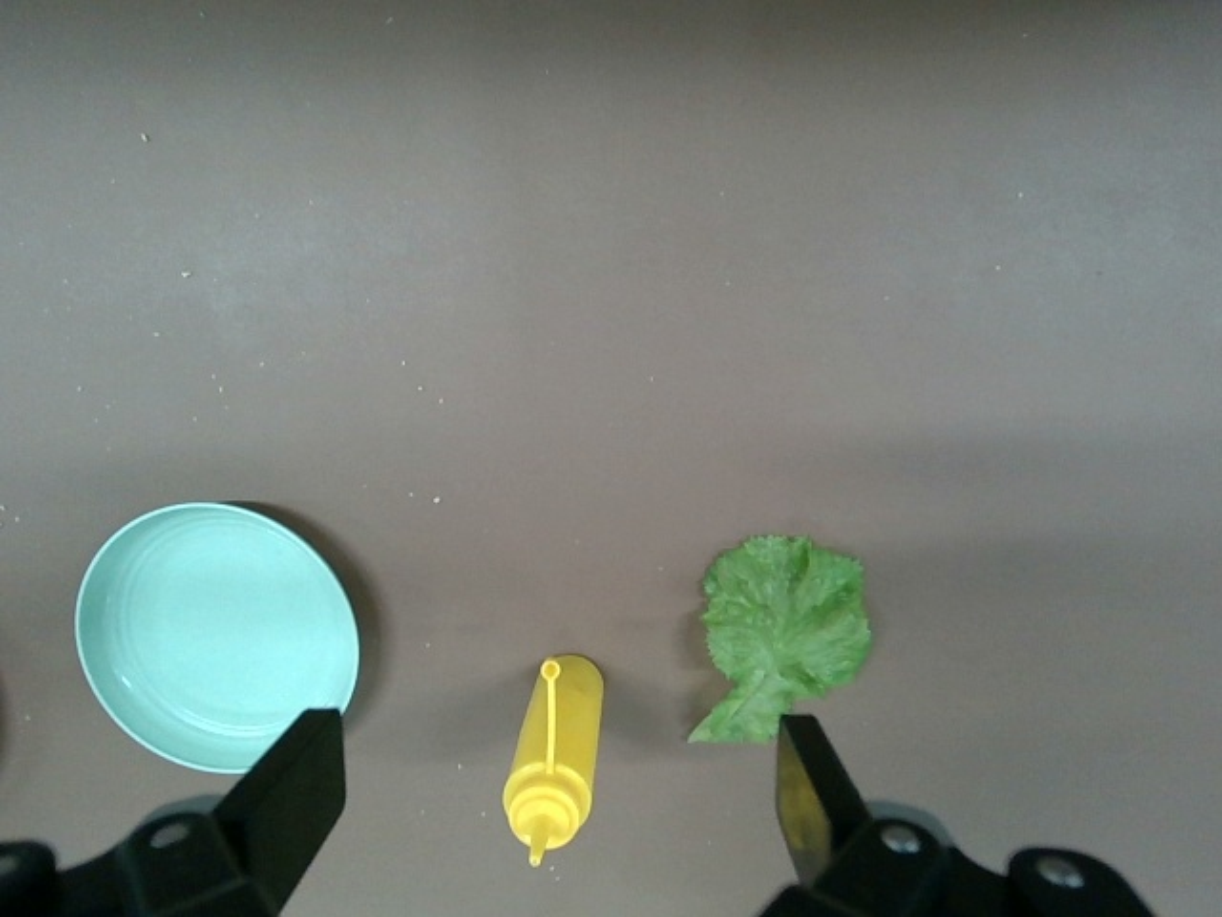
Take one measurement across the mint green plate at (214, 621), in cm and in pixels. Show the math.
Real span ≈ 19.1 cm
Opposite edges: (99, 701), (323, 562)
Span in pixels = √((323 − 99)² + (701 − 562)²) = 264 px
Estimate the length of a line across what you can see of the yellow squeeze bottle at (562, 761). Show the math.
Real span ≈ 4.5 cm
Opposite edges: (517, 756), (595, 765)
Span in pixels = √((595 − 517)² + (765 − 756)²) = 79 px
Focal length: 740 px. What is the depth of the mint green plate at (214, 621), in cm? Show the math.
Distance from the camera = focal length × real span / span in pixels = 740 × 19.1 / 264 = 53.5 cm
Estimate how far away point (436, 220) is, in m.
0.478
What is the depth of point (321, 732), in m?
0.138
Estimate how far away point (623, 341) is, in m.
0.488
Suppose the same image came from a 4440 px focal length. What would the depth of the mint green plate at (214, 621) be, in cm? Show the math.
Distance from the camera = focal length × real span / span in pixels = 4440 × 19.1 / 264 = 321.2 cm
